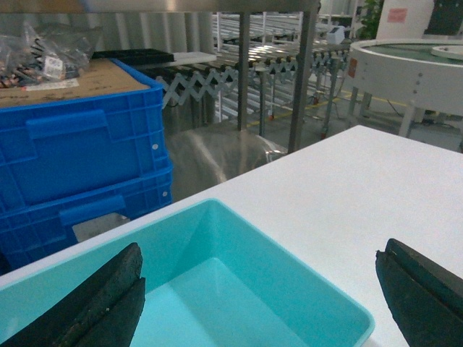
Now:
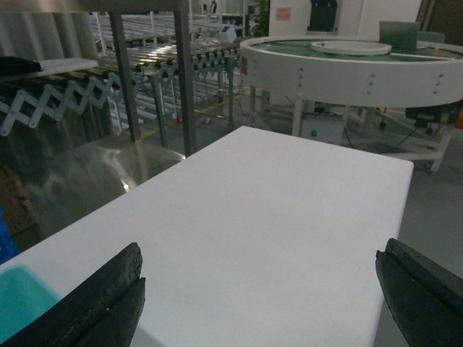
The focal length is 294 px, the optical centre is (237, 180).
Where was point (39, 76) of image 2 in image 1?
[170, 66]
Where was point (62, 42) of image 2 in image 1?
[187, 38]
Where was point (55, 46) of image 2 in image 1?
[181, 41]
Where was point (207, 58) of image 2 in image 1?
[313, 59]
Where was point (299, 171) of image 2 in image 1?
[423, 174]
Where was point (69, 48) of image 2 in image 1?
[192, 44]
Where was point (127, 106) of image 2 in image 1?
[240, 97]
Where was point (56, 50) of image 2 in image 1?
[182, 45]
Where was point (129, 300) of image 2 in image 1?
on the gripper
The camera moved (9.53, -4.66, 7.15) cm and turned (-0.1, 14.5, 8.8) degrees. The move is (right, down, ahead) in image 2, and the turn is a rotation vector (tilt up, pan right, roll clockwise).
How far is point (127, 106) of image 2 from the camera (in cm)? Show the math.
Match in image 1: (240, 97)
Lens distortion: small
Corrected for the turn = (240, 97) rotated by (0.1, -14.5, -8.8) degrees = (151, 100)
Shift in x = 151 - 127 = 24 px
Pixels from centre = 151 - 237 = -86 px
Depth = (focal length * move right - pixels from centre * move ahead) / shift = (294 * 9.53 - (-86) * 7.15) / 24 = (2801.82 - (-614.9)) / 24 = 3416.72 / 24 = 142.4 cm
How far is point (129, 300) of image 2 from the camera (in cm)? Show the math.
Match in image 1: it moves with the camera, so can't triangulate
Depth by eye ~ 9.1 cm
